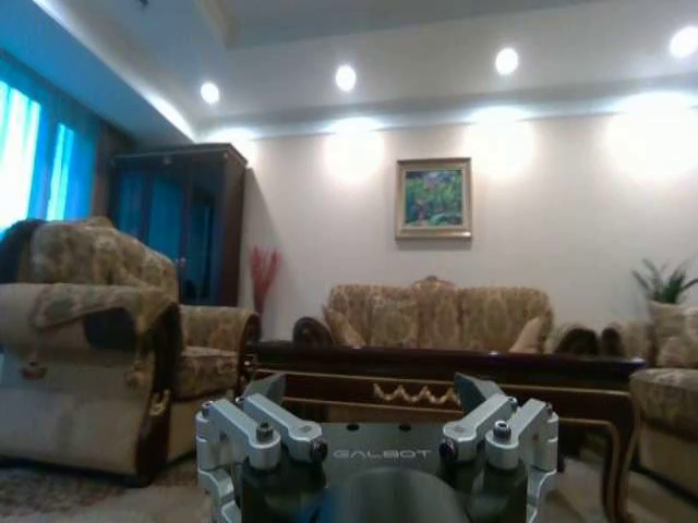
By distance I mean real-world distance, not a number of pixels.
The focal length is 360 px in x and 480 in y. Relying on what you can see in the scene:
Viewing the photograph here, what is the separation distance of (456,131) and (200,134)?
3.093m

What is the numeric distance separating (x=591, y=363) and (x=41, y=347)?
7.994 feet

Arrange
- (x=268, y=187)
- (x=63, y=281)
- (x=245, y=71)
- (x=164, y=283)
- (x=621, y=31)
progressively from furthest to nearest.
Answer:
1. (x=268, y=187)
2. (x=245, y=71)
3. (x=621, y=31)
4. (x=164, y=283)
5. (x=63, y=281)

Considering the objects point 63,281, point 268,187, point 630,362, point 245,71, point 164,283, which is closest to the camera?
point 630,362

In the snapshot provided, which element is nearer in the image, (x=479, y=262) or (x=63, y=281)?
(x=63, y=281)

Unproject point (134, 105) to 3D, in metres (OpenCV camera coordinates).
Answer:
(-2.314, -1.293, 3.749)

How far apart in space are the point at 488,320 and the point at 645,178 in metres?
1.855

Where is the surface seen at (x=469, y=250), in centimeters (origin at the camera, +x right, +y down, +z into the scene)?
(120.0, -12.8, 359.5)

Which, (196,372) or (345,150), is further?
(345,150)

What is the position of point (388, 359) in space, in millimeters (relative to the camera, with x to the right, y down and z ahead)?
(164, 306, 1563)

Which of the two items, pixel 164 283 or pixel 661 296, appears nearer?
pixel 164 283

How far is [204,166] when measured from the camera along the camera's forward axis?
3.867 metres

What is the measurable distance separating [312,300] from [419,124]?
185.6 cm

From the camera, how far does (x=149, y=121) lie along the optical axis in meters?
3.996

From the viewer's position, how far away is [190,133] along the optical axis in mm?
4293

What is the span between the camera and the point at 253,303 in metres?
3.786

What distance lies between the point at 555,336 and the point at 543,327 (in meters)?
0.165

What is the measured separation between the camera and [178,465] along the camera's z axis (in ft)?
6.037

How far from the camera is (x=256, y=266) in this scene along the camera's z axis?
12.517ft

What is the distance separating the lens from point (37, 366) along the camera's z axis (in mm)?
1543

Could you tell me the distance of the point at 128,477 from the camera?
5.124 ft

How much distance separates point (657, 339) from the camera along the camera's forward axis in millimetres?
2033

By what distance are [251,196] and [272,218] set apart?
34.7 cm
